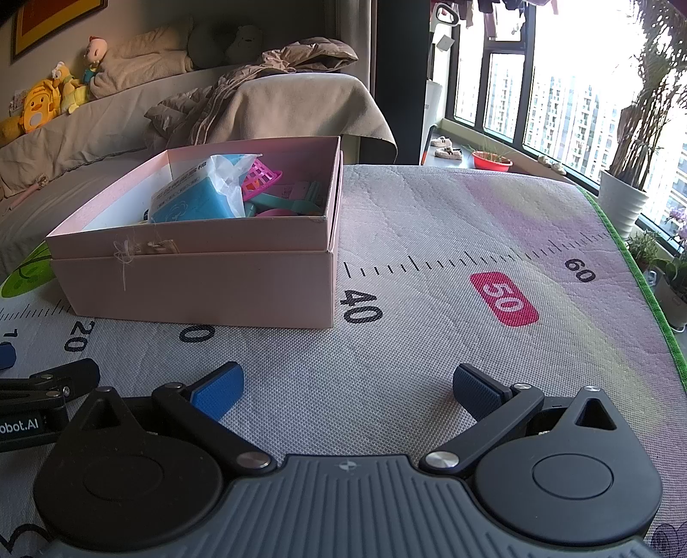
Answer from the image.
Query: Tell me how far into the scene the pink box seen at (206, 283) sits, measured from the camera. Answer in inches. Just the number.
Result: 6.2
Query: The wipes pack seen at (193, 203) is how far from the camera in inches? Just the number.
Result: 6.7
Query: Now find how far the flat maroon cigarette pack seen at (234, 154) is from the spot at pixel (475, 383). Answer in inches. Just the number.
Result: Not in the image.
